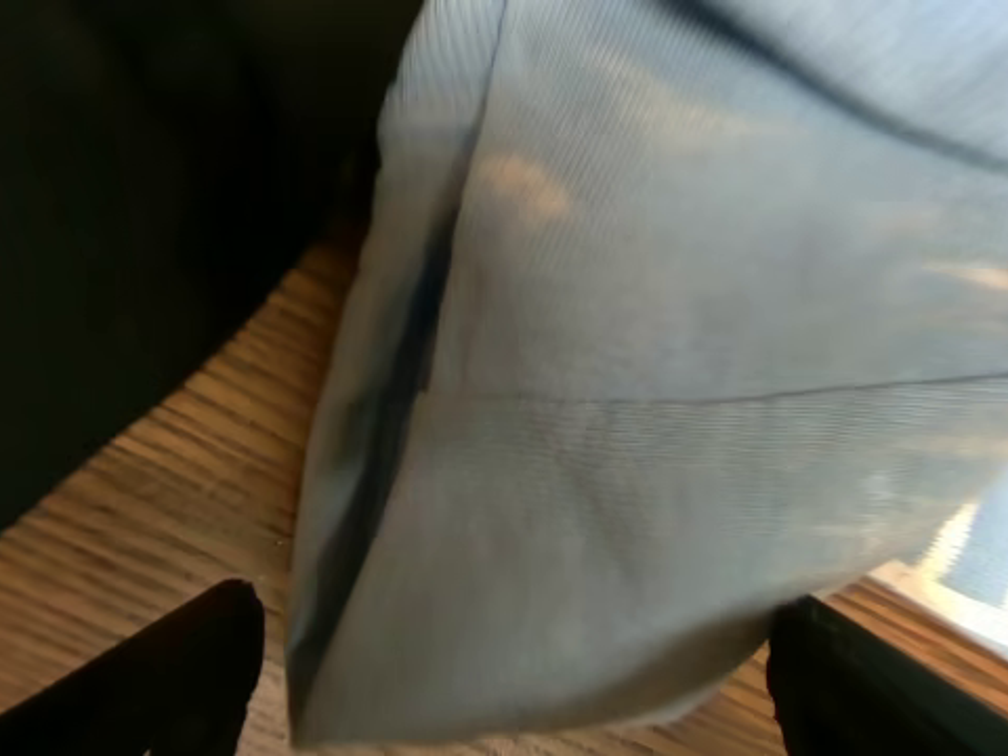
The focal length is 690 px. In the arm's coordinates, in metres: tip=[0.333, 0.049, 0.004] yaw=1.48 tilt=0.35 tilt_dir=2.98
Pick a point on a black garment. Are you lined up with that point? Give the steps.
Black garment: at (101, 143)
Where the gripper would land: (514, 621)
Offset right in the picture: about -0.052 m
Offset up in the picture: about 0.064 m
Picture right, in the arm's axes = (cos(yaw), sin(yaw)) = (cos(1.48), sin(1.48)) = (0.091, 0.996)
Picture up, in the arm's axes = (-sin(yaw), cos(yaw)) = (-0.996, 0.091)
Move = offset right * picture right + offset up * picture up = -0.052 * (0.091, 0.996) + 0.064 * (-0.996, 0.091) = (-0.068, -0.046) m
New position = tip + move = (0.333, 0.049) + (-0.068, -0.046) = (0.265, 0.003) m
Distance to move = sqrt((-0.068)^2 + (-0.046)^2) = 0.082 m
Lined up (within 0.02 m)? 0.082 >= 0.02, so no
